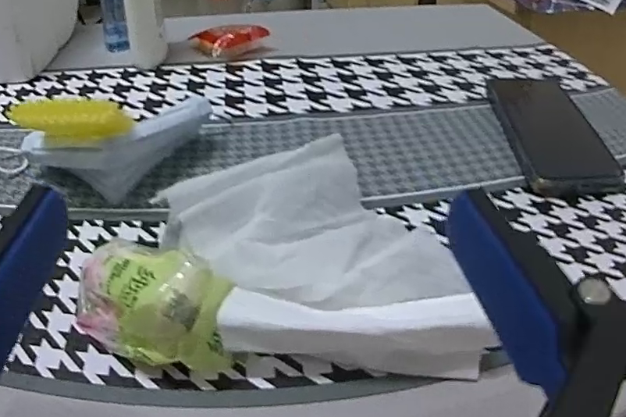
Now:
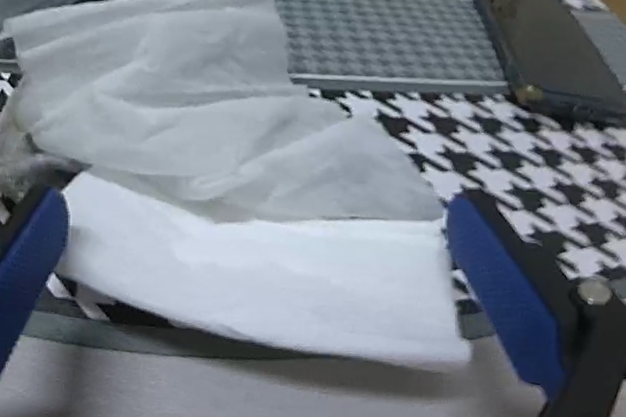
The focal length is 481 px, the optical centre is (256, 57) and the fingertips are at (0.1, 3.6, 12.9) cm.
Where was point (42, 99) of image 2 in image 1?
[196, 246]
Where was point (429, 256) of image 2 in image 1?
[473, 316]
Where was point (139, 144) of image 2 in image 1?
[272, 270]
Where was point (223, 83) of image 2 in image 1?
[320, 219]
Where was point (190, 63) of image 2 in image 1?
[298, 209]
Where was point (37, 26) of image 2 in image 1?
[183, 194]
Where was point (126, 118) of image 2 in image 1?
[262, 253]
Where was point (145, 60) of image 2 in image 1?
[267, 212]
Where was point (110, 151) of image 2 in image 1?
[253, 276]
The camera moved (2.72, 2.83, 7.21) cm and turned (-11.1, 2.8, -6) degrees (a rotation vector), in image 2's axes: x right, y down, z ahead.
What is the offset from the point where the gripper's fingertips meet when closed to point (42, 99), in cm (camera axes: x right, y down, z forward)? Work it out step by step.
Match in image 1: (196, 246)
Lens distortion: too large to triangulate
Depth ≈ 14.1 cm
Right of the camera ≈ -6.8 cm
Down from the camera ≈ 1.3 cm
Offset = (right, down, depth) − fingertips = (-6.8, 1.3, 14.1) − (0.1, 3.6, 12.9) = (-6.9, -2.3, 1.2) cm
Between the fingers? no
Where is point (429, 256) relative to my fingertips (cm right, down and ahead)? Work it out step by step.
Match in image 1: (473, 316)
Lens distortion: too large to triangulate
Depth ≈ 12.2 cm
Right of the camera ≈ 4.9 cm
Down from the camera ≈ 5.7 cm
Offset = (right, down, depth) − fingertips = (4.9, 5.7, 12.2) − (0.1, 3.6, 12.9) = (4.8, 2.1, -0.7) cm
Between the fingers? maybe
